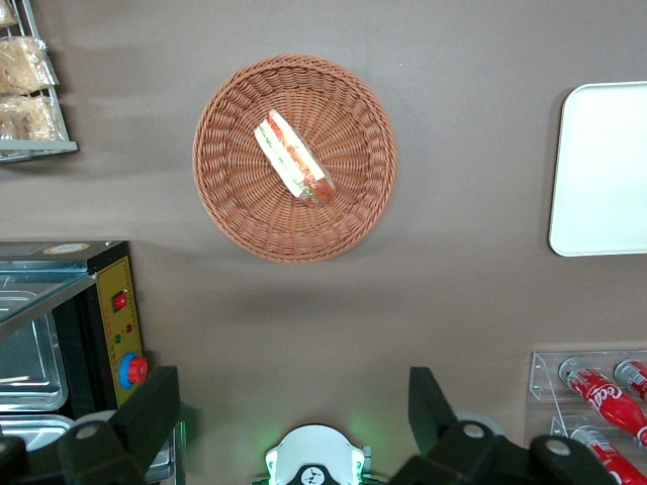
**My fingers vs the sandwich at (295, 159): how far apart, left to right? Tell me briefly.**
From here, 2.6 centimetres left.

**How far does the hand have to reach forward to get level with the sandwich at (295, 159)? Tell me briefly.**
Approximately 37.2 centimetres.

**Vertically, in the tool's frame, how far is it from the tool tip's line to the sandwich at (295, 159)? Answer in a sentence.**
Jog 10.8 centimetres up.

